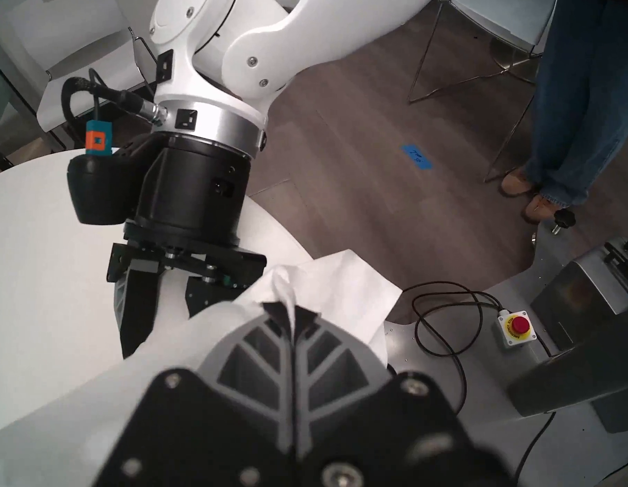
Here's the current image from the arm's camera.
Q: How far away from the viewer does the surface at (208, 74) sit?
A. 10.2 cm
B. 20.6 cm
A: B. 20.6 cm
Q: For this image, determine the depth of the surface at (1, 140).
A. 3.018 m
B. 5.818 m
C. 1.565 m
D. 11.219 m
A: C. 1.565 m
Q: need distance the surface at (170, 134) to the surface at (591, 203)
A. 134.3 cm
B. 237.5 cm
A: A. 134.3 cm
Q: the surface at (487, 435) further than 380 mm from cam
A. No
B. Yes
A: B. Yes
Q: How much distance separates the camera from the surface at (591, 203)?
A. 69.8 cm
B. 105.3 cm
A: B. 105.3 cm
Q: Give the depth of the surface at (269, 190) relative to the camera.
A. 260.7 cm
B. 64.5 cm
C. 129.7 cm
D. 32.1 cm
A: C. 129.7 cm
